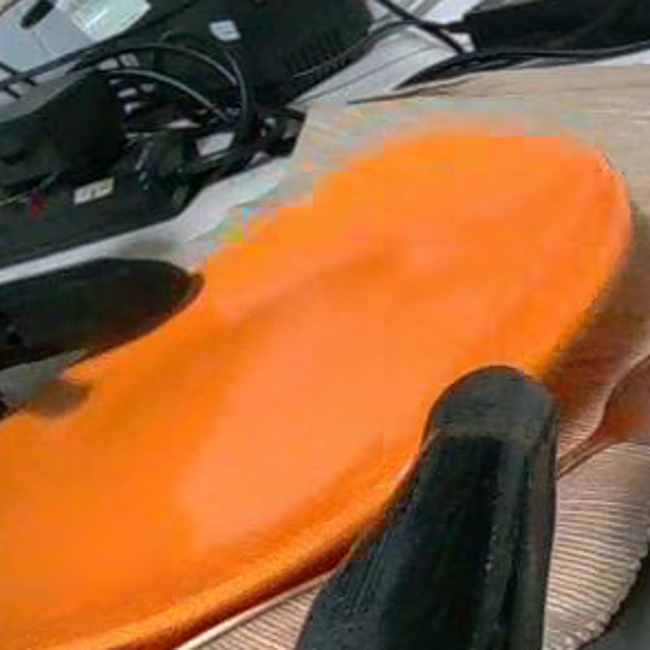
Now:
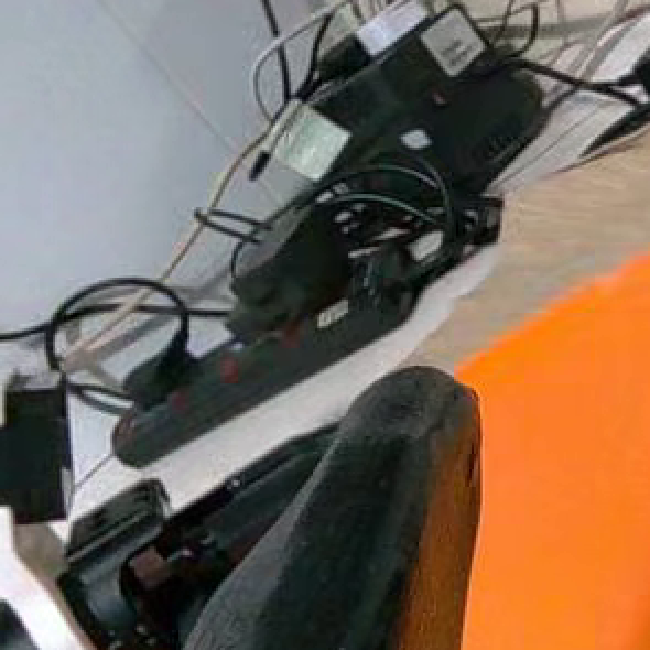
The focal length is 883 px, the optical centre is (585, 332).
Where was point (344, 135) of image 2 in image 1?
[144, 5]
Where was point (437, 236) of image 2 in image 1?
[228, 136]
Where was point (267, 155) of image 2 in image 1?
[48, 4]
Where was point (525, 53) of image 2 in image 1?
out of view
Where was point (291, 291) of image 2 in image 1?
[48, 157]
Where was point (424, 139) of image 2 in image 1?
[233, 33]
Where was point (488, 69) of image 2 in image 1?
out of view
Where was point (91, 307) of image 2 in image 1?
out of view
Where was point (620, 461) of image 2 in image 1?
[381, 374]
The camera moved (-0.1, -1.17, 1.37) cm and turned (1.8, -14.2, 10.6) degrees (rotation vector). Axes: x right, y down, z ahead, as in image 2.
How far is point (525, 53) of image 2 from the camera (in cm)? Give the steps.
Match in image 1: out of view, so can't triangulate
Depth ≈ 67.2 cm
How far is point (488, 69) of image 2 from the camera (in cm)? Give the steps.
Match in image 1: out of view, so can't triangulate
Depth ≈ 66.1 cm
